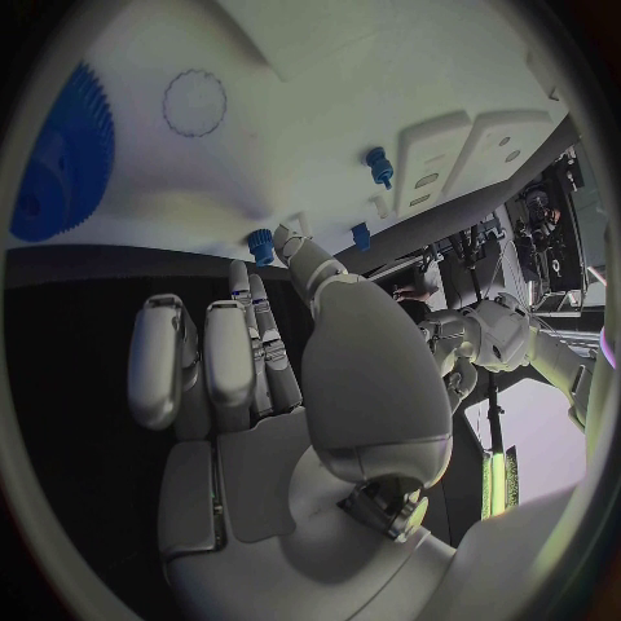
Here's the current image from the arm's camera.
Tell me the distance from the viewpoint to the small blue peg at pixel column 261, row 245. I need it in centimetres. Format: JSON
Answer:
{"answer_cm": 13.3}
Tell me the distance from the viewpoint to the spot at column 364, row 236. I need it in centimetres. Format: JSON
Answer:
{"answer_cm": 18.8}
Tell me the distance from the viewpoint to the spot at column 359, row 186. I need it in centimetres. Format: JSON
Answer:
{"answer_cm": 12.1}
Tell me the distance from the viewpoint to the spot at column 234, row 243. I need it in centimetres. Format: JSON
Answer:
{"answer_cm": 13.5}
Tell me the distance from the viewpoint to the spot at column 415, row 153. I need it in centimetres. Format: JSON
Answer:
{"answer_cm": 8.3}
